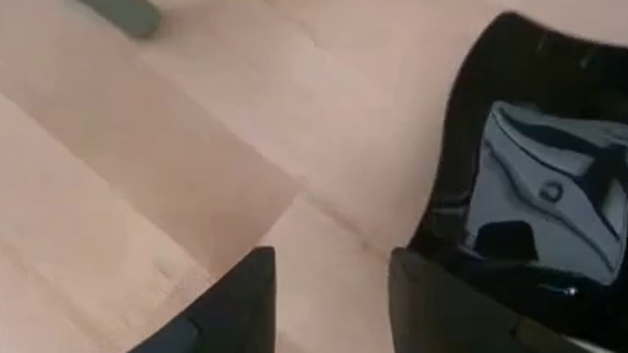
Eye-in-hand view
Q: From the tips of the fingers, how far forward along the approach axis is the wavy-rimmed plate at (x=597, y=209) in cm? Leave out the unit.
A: 5.9
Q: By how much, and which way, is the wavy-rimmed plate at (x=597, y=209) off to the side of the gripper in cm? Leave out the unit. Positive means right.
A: 8.8
